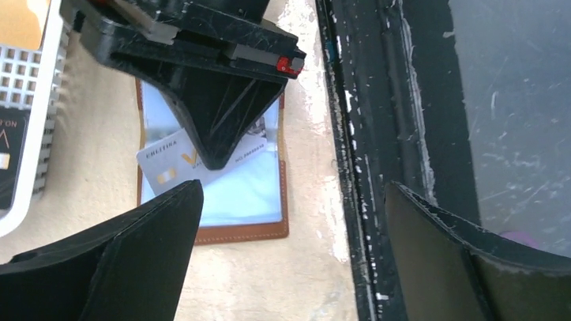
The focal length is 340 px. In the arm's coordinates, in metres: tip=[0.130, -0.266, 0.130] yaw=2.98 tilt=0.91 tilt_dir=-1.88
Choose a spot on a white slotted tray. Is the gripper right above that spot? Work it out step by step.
White slotted tray: pixel (17, 214)
Spot straight below the gripper: (268, 173)
Error right in the picture ≈ -0.147 m
Error up in the picture ≈ -0.021 m
Picture right, in the arm's axes = (cos(yaw), sin(yaw)) = (cos(2.98), sin(2.98)) = (-0.987, 0.161)
Picture up, in the arm's axes = (-sin(yaw), cos(yaw)) = (-0.161, -0.987)
Move = error right * picture right + error up * picture up = -0.147 * (-0.987, 0.161) + (-0.021) * (-0.161, -0.987) = (0.148, -0.003) m
Target = tip + move = (0.130, -0.266) + (0.148, -0.003) = (0.278, -0.269) m
Distance to move = sqrt(0.148^2 + (-0.003)^2) = 0.148 m
Lined up (within 0.02 m)? 0.148 >= 0.02, so no
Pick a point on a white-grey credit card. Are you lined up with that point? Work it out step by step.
White-grey credit card: pixel (167, 167)
Spot straight below the gripper: (268, 173)
Error right in the picture ≈ -0.068 m
Error up in the picture ≈ 0.006 m
Picture right, in the arm's axes = (cos(yaw), sin(yaw)) = (cos(2.98), sin(2.98)) = (-0.987, 0.161)
Picture up, in the arm's axes = (-sin(yaw), cos(yaw)) = (-0.161, -0.987)
Move = error right * picture right + error up * picture up = -0.068 * (-0.987, 0.161) + 0.006 * (-0.161, -0.987) = (0.066, -0.017) m
Target = tip + move = (0.130, -0.266) + (0.066, -0.017) = (0.196, -0.283) m
Distance to move = sqrt(0.066^2 + (-0.017)^2) = 0.068 m
Lined up (within 0.02 m)? 0.068 >= 0.02, so no
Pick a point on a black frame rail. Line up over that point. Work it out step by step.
Black frame rail: pixel (365, 100)
Spot straight below the gripper: (268, 173)
Error right in the picture ≈ 0.080 m
Error up in the picture ≈ 0.061 m
Picture right, in the arm's axes = (cos(yaw), sin(yaw)) = (cos(2.98), sin(2.98)) = (-0.987, 0.161)
Picture up, in the arm's axes = (-sin(yaw), cos(yaw)) = (-0.161, -0.987)
Move = error right * picture right + error up * picture up = 0.080 * (-0.987, 0.161) + 0.061 * (-0.161, -0.987) = (-0.089, -0.047) m
Target = tip + move = (0.130, -0.266) + (-0.089, -0.047) = (0.041, -0.313) m
Distance to move = sqrt((-0.089)^2 + (-0.047)^2) = 0.101 m
Lined up already (within 0.02 m)? 0.101 >= 0.02, so no
